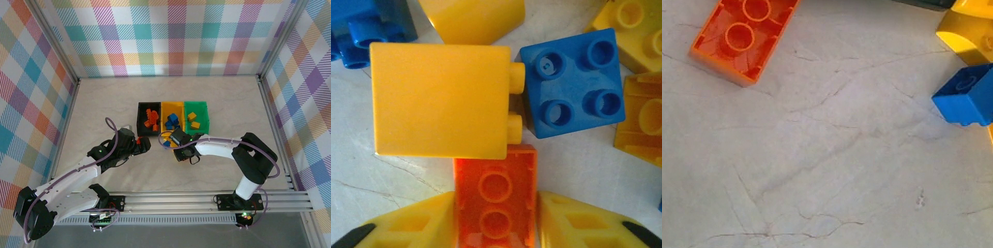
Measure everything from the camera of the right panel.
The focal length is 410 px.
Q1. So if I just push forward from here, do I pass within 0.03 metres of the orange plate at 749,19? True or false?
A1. false

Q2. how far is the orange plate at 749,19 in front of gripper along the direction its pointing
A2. 4.2 inches

